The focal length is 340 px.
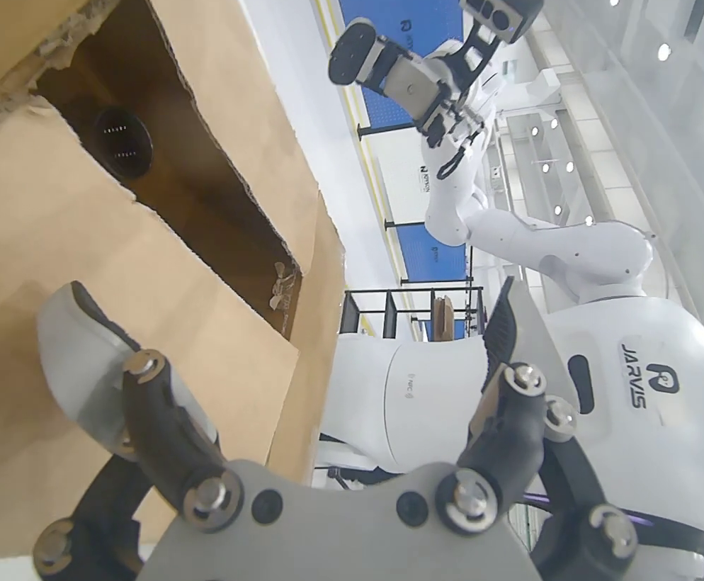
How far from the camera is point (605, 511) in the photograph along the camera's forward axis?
0.217ft

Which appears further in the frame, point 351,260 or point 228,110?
point 351,260

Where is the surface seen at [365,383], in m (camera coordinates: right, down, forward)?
(0.021, 0.150, 0.559)

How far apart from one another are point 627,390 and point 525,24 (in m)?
0.371

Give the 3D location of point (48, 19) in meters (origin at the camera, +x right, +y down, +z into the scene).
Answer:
(-0.100, -0.089, 0.094)

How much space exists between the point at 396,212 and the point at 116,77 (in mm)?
3783

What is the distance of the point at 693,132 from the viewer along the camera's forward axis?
379.8cm

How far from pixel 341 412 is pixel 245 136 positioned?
46.2 centimetres

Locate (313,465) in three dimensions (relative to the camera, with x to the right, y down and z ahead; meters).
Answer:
(-0.037, 0.169, 0.335)

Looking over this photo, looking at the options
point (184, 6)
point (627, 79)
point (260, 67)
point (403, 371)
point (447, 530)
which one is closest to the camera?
point (447, 530)

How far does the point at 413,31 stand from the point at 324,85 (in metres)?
0.772

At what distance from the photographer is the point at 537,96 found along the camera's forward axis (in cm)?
525.4

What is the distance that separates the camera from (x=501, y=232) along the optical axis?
24.17 inches

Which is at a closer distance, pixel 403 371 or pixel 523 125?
pixel 403 371

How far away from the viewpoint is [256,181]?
0.712 ft

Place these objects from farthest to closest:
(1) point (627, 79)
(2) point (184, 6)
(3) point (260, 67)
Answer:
1. (1) point (627, 79)
2. (3) point (260, 67)
3. (2) point (184, 6)

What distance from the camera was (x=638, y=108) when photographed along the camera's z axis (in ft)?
14.688

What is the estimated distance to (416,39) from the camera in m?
2.397

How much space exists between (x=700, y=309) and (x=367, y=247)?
398.6cm

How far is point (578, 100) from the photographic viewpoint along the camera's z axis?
5.106 m

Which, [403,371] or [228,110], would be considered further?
[403,371]

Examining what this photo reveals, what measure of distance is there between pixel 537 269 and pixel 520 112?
611.9 cm

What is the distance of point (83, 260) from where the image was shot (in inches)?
4.44
